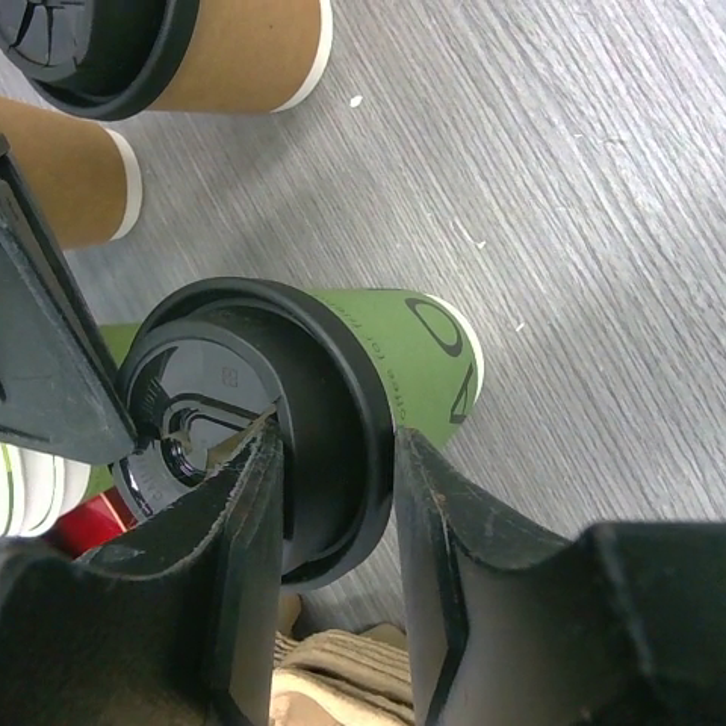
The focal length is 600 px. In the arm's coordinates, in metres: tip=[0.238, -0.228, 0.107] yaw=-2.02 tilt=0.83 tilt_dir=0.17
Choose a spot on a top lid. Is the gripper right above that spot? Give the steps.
Top lid: pixel (86, 46)
Where the gripper would land: (342, 438)
Offset right in the picture ≈ -0.082 m
Offset up in the picture ≈ 0.101 m
Picture right, in the arm's axes = (cos(yaw), sin(yaw)) = (cos(-2.02), sin(-2.02)) = (-0.434, -0.901)
Picture up, in the arm's axes = (-sin(yaw), cos(yaw)) = (0.901, -0.434)
Move = offset right × picture right + offset up × picture up = -0.082 × (-0.434, -0.901) + 0.101 × (0.901, -0.434) = (0.127, 0.030) m
Goal = tip + move = (0.238, -0.228) + (0.127, 0.030) = (0.365, -0.198) m
Distance to move = √(0.127² + 0.030²) = 0.130 m
Lined up (within 0.02 m)? 0.130 ≥ 0.02, so no
